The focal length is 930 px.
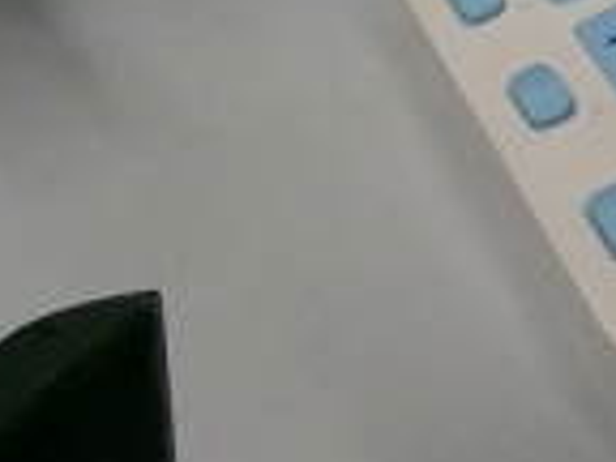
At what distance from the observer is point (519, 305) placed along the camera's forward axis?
0.726 feet

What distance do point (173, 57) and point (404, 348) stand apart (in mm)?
144

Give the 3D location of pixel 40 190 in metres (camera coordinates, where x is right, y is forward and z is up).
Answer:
(-0.079, 0.310, 0.012)

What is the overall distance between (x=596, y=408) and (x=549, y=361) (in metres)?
0.017

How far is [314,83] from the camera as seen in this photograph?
29.2cm

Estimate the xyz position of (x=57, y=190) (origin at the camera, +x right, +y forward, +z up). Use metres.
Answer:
(-0.073, 0.307, 0.012)

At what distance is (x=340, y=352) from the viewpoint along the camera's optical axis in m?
0.234

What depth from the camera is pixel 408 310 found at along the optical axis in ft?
0.766

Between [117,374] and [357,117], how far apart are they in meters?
0.197

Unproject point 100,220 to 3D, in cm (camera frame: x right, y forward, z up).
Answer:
(-5.8, 29.3, 0.3)

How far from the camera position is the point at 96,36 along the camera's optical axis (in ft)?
1.135

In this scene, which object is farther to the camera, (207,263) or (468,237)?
(207,263)

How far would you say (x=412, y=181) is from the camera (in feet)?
0.839

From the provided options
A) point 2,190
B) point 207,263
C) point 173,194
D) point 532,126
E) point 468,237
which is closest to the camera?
point 532,126

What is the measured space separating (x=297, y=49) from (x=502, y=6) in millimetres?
85

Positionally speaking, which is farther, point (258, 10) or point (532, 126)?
point (258, 10)

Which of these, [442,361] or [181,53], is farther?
[181,53]

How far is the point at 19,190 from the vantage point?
314 mm

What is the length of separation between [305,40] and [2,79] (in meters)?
0.113

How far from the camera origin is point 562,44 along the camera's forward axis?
22.3 cm

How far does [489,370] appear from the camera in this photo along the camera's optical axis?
0.706 ft

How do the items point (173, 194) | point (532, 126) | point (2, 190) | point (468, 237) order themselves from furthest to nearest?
1. point (2, 190)
2. point (173, 194)
3. point (468, 237)
4. point (532, 126)
